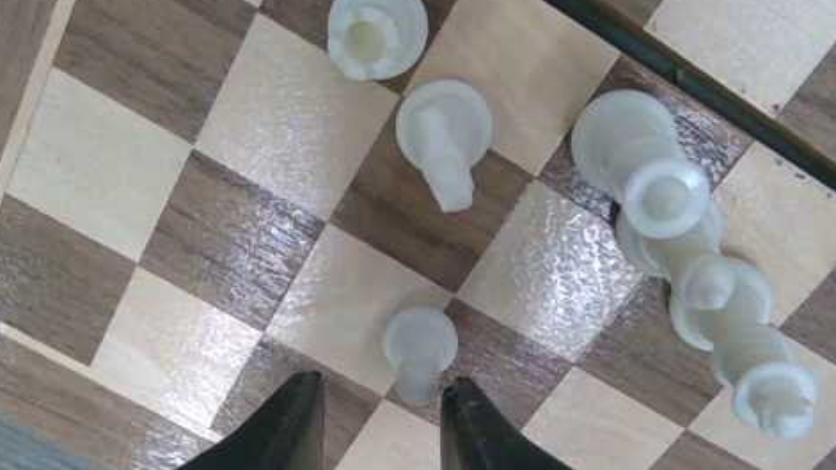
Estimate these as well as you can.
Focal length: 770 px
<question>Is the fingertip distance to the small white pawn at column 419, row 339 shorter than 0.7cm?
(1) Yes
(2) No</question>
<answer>(2) No</answer>
